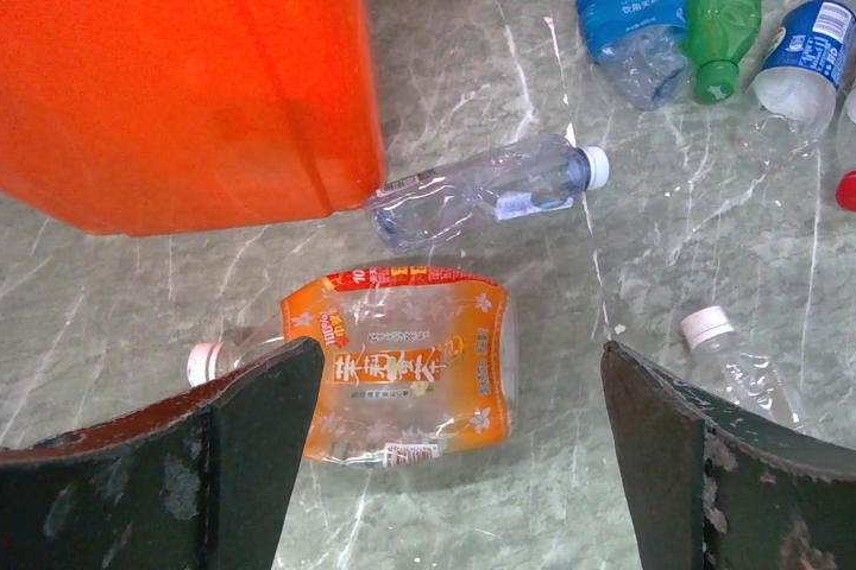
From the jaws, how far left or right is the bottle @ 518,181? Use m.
0.030 metres right
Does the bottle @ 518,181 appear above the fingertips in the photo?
yes
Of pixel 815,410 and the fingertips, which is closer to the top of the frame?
the fingertips
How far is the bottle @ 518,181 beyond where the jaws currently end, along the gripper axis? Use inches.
8.0 inches
